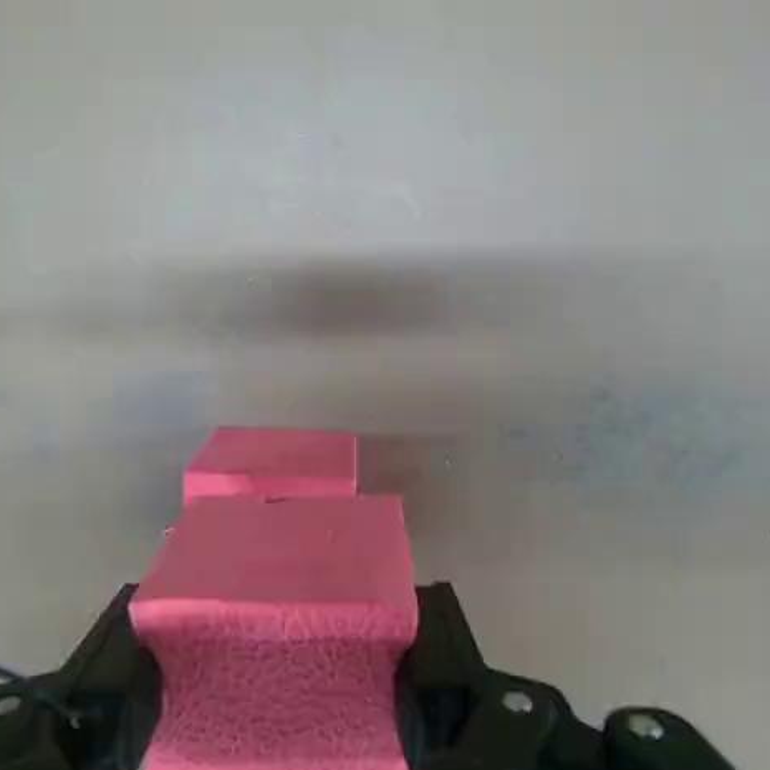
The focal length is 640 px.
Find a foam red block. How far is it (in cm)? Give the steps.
Position in the image: (275, 608)
Opposite edges: (146, 644), (409, 644)
Apparent span = 409 - 146 = 263 px
Physical span: about 4.8 cm
Depth = focal length * physical span / apparent span = 640 * 4.8 / 263 = 11.7 cm
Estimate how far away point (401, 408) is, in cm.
27.9
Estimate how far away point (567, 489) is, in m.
0.287
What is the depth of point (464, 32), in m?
0.242
